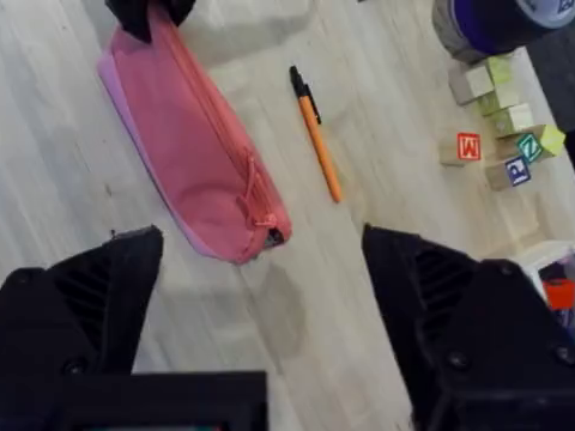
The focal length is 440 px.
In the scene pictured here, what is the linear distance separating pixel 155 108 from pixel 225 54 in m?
0.122

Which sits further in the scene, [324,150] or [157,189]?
[324,150]

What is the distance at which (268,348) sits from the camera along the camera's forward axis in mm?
422

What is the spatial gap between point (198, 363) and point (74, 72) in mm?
286

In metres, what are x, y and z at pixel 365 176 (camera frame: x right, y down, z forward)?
(0.083, -0.042, 0.472)

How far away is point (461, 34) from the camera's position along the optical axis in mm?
495

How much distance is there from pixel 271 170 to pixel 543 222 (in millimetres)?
349

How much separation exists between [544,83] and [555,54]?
136 mm

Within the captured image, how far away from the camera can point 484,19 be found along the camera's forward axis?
0.466 m

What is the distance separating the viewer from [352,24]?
0.480m

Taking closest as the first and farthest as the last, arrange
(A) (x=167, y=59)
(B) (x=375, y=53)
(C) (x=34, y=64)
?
1. (A) (x=167, y=59)
2. (C) (x=34, y=64)
3. (B) (x=375, y=53)

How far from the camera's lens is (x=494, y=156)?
53.1 centimetres

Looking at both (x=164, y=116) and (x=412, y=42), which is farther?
(x=412, y=42)

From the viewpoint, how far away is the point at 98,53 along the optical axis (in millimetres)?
387

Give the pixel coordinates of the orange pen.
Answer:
(318, 143)

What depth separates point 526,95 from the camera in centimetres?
55.4

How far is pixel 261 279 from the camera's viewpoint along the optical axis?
1.393 ft

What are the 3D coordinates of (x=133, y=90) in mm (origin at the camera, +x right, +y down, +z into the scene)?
(-125, -102, 349)
